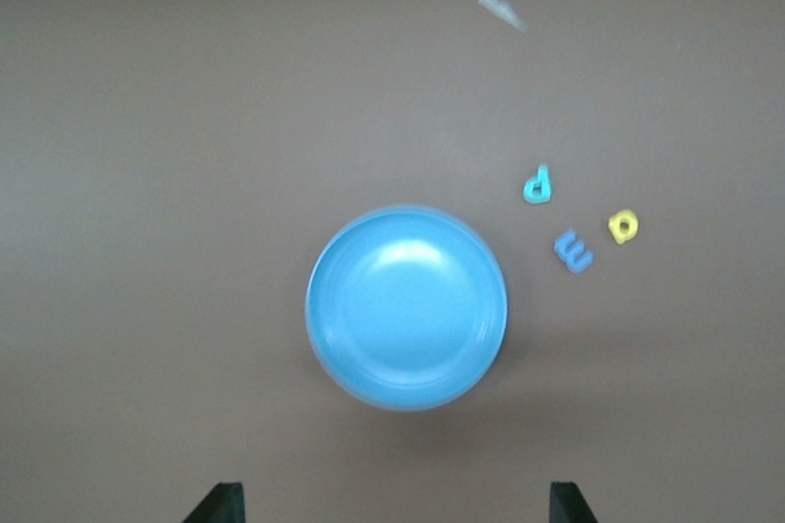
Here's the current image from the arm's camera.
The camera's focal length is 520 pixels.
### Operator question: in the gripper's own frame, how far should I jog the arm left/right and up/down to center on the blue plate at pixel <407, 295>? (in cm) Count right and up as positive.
(-1, 3)

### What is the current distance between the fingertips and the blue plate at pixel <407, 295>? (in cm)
36

